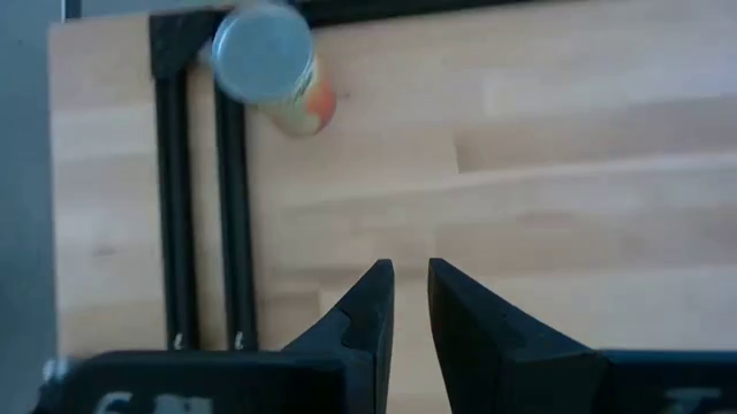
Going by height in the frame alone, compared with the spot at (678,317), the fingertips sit higher.
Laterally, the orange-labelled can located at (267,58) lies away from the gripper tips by 8.0 cm to the left.
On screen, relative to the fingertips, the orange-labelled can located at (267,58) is higher.
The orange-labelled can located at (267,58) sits 24.7 cm from the camera.
